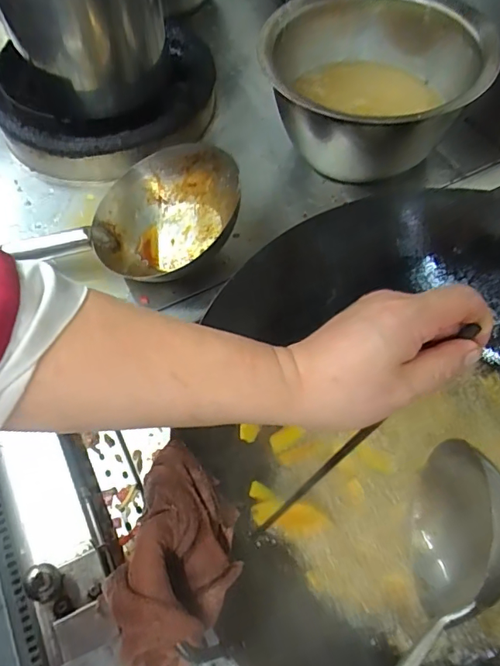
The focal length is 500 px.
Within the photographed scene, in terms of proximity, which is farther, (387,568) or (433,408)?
(433,408)

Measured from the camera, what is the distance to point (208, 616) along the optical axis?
34.1 centimetres

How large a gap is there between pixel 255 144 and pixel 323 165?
0.480ft

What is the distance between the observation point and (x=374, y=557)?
0.45 metres

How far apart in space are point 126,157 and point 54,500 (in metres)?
0.91

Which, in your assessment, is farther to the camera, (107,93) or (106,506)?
(107,93)

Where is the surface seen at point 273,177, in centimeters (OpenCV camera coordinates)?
(3.6, -24.0, 78.2)

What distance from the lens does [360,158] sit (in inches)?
27.27

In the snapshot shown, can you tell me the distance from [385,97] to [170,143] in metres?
0.35

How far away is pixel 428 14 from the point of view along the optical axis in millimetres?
732

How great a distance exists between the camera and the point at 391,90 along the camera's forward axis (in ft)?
2.60

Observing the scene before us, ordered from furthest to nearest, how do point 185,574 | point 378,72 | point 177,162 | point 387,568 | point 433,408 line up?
point 378,72
point 177,162
point 433,408
point 387,568
point 185,574

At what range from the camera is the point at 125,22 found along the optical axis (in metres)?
0.82

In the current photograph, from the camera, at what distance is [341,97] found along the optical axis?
79.6 centimetres

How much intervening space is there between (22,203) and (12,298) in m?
0.58

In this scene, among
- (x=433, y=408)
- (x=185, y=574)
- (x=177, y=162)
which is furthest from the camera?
(x=177, y=162)

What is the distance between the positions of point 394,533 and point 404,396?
22.0cm

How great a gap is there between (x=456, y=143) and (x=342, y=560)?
75.9 cm

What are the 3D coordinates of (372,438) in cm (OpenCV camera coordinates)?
(12.3, 10.6, 50.7)

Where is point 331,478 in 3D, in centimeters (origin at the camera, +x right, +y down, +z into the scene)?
(7.8, 14.0, 48.1)

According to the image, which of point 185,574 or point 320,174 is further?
point 320,174

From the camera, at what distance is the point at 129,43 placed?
0.88 m

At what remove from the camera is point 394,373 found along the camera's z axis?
29.3 centimetres
